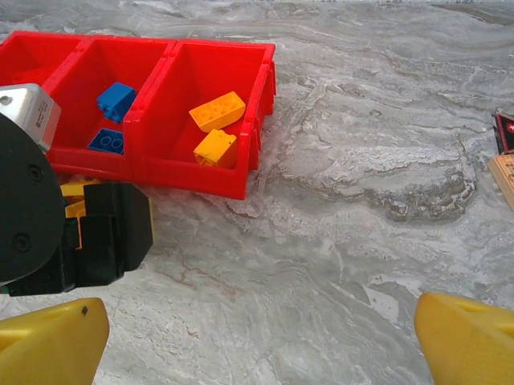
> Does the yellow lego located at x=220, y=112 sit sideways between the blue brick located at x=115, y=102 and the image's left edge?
no
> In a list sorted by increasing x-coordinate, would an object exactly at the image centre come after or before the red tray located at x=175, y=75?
after
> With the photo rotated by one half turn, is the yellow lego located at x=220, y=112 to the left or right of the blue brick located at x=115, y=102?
left
